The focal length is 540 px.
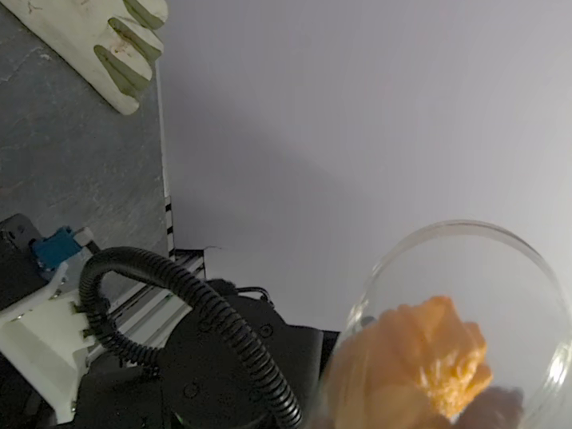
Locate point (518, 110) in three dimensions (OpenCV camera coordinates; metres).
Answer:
(0.312, -0.133, 0.675)

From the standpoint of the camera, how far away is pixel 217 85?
77.1cm

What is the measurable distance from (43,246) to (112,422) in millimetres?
80

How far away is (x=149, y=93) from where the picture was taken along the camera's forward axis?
0.685m

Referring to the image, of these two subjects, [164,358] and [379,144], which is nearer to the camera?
[164,358]

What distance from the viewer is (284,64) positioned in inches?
29.18

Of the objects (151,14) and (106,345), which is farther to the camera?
(151,14)

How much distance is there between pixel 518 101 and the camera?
671 millimetres

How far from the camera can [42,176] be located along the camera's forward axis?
0.529 meters

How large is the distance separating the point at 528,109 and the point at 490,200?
0.433ft

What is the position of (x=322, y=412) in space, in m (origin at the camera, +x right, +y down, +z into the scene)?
(0.007, 0.031, 0.094)

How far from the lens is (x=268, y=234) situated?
81.4 centimetres

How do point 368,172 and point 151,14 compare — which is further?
point 368,172

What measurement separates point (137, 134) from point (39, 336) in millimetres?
412

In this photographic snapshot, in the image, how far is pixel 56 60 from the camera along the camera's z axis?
53.6 centimetres

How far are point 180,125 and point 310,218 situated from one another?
0.209m

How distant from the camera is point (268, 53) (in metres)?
0.743

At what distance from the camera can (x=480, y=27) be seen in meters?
0.661

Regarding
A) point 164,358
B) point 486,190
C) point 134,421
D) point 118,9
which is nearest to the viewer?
point 164,358

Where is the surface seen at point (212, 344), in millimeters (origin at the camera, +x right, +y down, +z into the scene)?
(-26, 49, 240)

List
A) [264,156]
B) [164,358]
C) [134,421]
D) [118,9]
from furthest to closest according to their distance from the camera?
[264,156], [118,9], [134,421], [164,358]

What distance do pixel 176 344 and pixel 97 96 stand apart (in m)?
0.406
